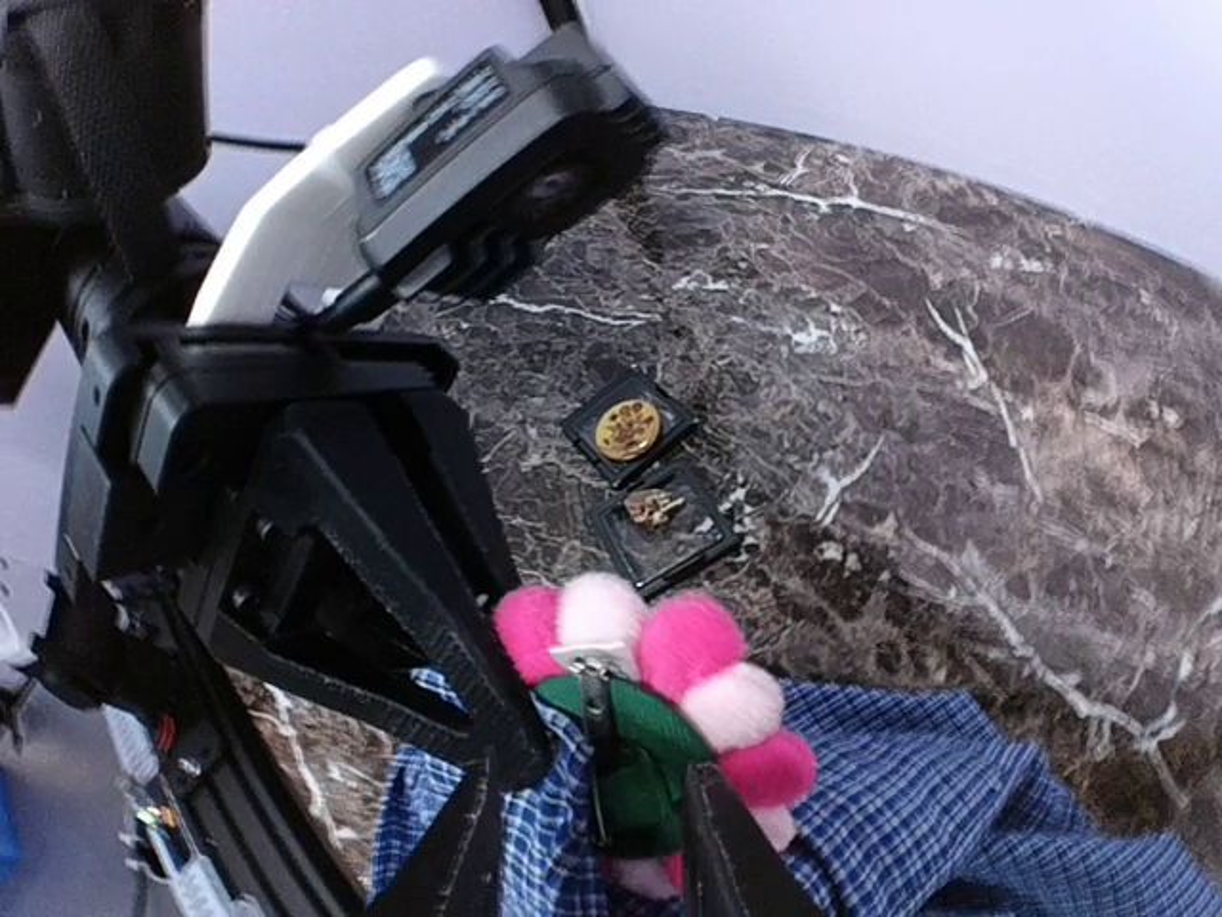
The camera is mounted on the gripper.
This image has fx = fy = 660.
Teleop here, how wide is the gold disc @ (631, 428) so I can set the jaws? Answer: 4.6 cm
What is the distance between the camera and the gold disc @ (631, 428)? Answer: 42.2 cm
